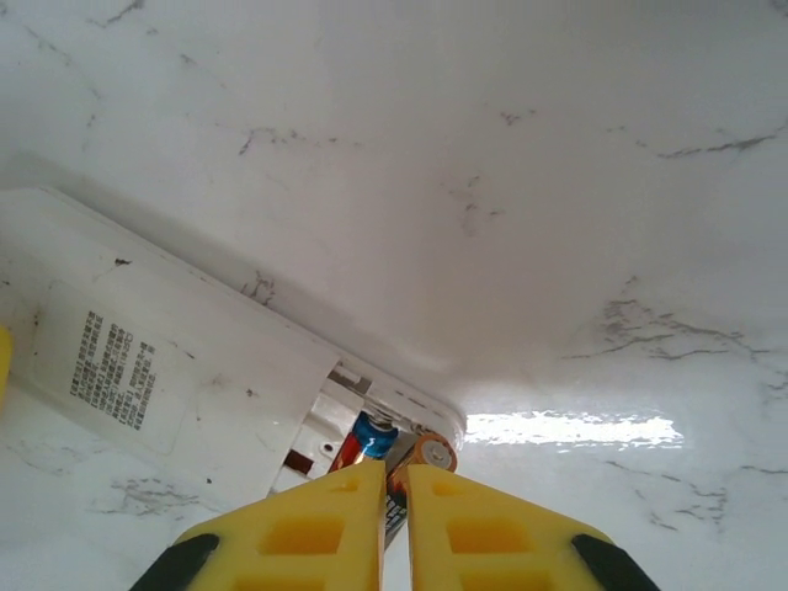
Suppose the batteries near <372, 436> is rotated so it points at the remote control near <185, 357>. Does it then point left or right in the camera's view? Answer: Left.
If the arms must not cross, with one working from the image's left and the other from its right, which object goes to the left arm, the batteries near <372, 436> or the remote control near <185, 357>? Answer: The remote control.
